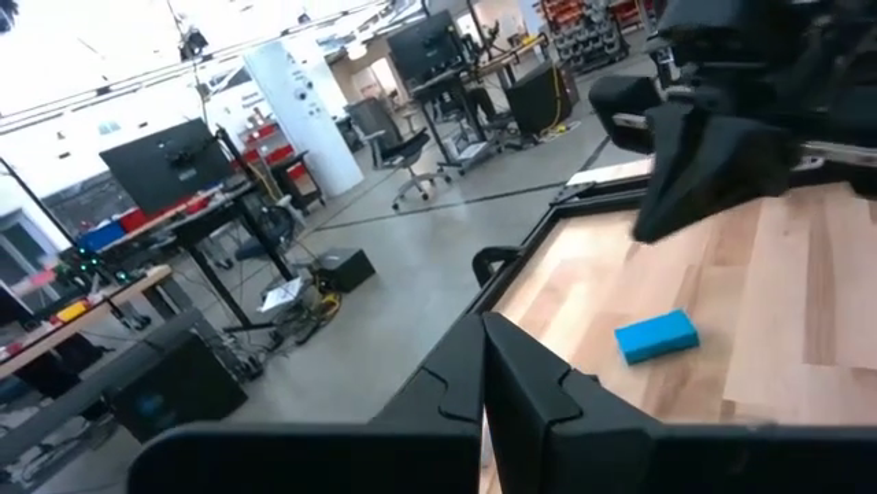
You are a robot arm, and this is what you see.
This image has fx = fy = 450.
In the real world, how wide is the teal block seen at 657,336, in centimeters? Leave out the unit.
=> 3.4
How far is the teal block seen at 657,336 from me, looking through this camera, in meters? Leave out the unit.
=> 0.382
